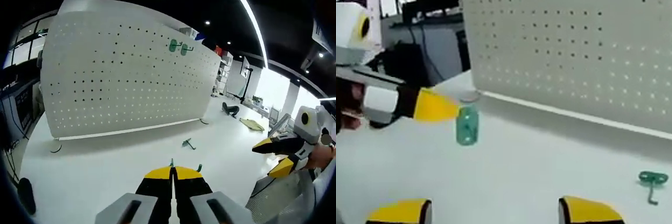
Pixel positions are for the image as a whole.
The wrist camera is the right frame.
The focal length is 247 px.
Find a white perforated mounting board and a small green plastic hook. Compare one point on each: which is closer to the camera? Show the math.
White perforated mounting board: pixel (643, 48), depth ≈ 34.2 cm
Small green plastic hook: pixel (467, 125), depth ≈ 24.5 cm
Compare the depths: 24.5 < 34.2
Answer: small green plastic hook
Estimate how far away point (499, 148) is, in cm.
40.9
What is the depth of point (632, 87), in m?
0.377
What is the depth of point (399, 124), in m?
0.525
